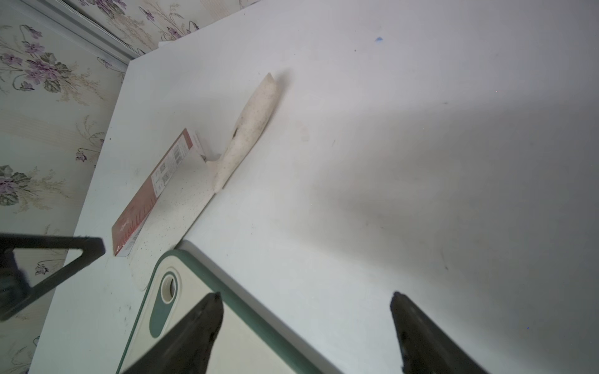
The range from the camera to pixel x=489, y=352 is 4 inches.
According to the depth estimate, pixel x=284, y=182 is 7 inches from the camera.
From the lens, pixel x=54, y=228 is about 17 inches away.
